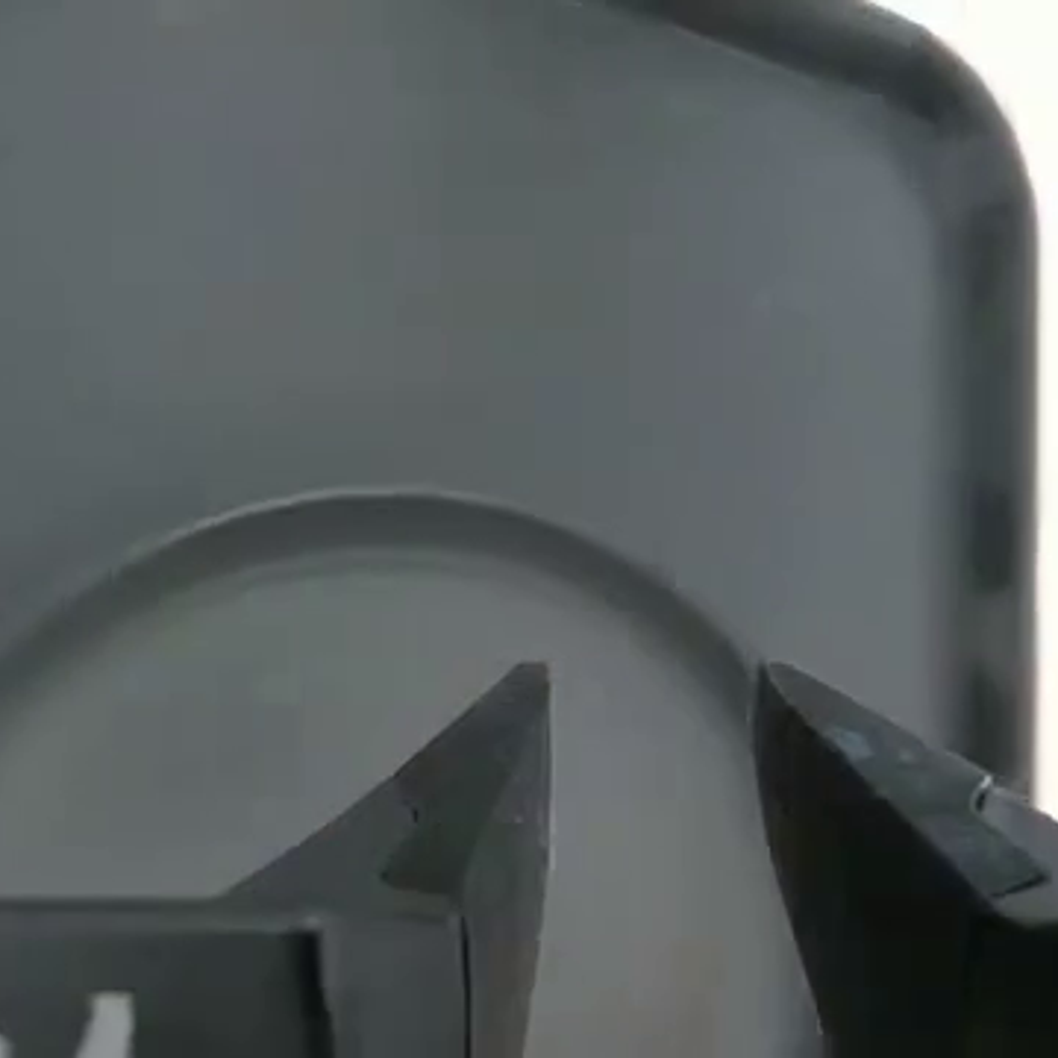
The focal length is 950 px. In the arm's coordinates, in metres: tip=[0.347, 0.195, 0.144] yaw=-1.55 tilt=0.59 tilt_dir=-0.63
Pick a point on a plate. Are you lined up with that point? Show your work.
Plate: pixel (321, 630)
Where the gripper would land: (393, 656)
Error right in the picture ≈ -0.019 m
Error up in the picture ≈ 0.007 m
Picture right, in the arm's axes = (cos(yaw), sin(yaw)) = (cos(-1.55), sin(-1.55)) = (0.021, -1.000)
Picture up, in the arm's axes = (-sin(yaw), cos(yaw)) = (1.000, 0.021)
Move = error right × picture right + error up × picture up = -0.019 × (0.021, -1.000) + 0.007 × (1.000, 0.021) = (0.007, 0.019) m
Goal = tip + move = (0.347, 0.195) + (0.007, 0.019) = (0.354, 0.214) m
Distance to move = √(0.007² + 0.019²) = 0.02025 m
Lined up (within 0.02 m)? 0.02025 ≥ 0.02, so no
